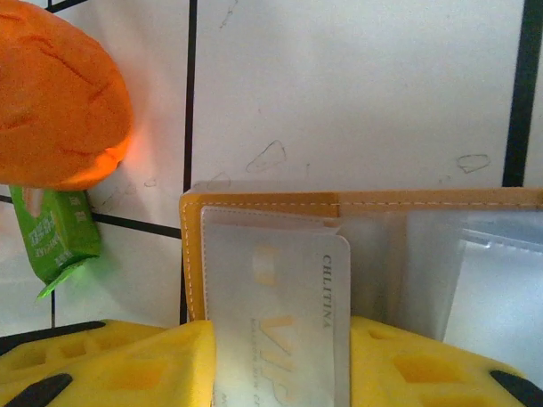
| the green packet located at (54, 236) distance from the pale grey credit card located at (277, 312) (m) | 0.115 |
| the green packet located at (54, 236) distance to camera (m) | 0.154 |
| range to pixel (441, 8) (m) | 0.084 |
